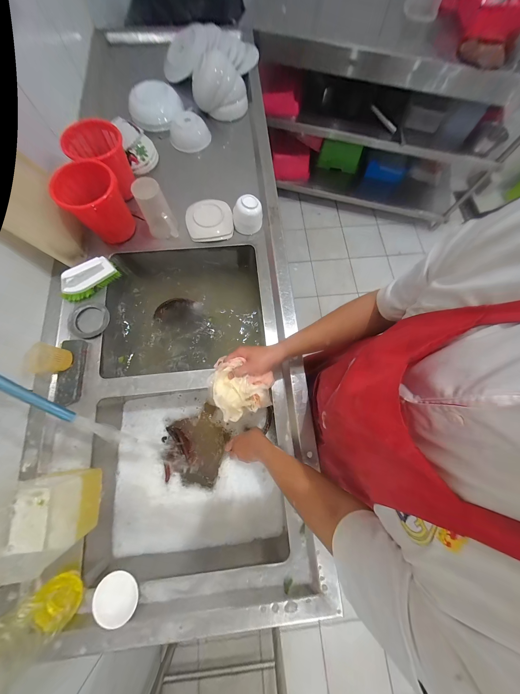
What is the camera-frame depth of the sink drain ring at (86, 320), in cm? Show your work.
Edge pixels: (67, 322), (109, 322)
Physical size across the view ≈ 11.7 cm
Size in the image = 109 - 67 = 42 px
Focal length ≈ 220 px
Depth = focal length · physical size / size in the image = 220 · 11.7 / 42 = 61.3 cm
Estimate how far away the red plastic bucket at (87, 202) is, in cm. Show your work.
Edge pixels: (55, 171), (134, 233)
Physical size across the view ≈ 28.9 cm
Size in the image = √((134 - 55)² + (233 - 171)²) = 100 px
Depth = focal length · physical size / size in the image = 220 · 28.9 / 100 = 63.6 cm
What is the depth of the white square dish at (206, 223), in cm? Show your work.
Edge pixels: (185, 220), (233, 220)
Physical size across the view ≈ 15.4 cm
Size in the image = 233 - 185 = 48 px
Depth = focal length · physical size / size in the image = 220 · 15.4 / 48 = 70.6 cm
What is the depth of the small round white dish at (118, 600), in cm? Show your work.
Edge pixels: (115, 570), (115, 629)
Physical size across the view ≈ 12.2 cm
Size in the image = 629 - 570 = 59 px
Depth = focal length · physical size / size in the image = 220 · 12.2 / 59 = 45.5 cm
